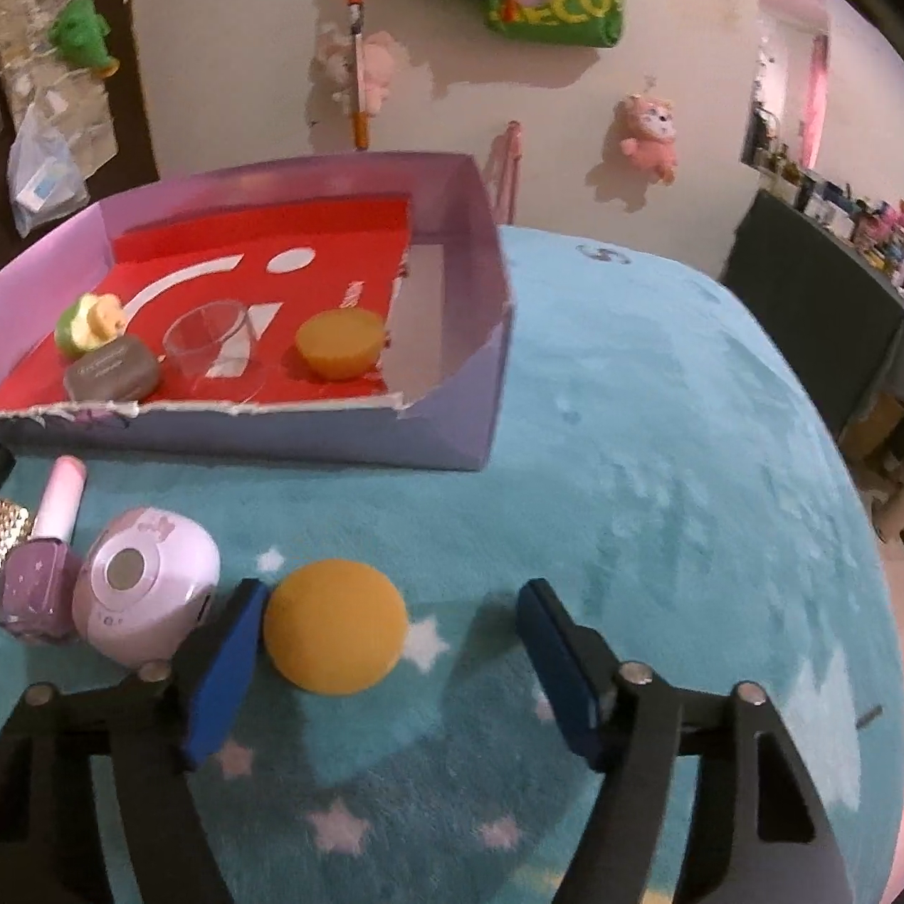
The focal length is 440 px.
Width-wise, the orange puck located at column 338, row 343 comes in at 4 centimeters.
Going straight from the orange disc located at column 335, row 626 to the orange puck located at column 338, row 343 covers 12 centimeters.
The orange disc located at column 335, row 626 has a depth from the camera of 11 centimeters.
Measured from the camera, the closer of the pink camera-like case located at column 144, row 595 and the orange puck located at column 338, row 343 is the pink camera-like case.
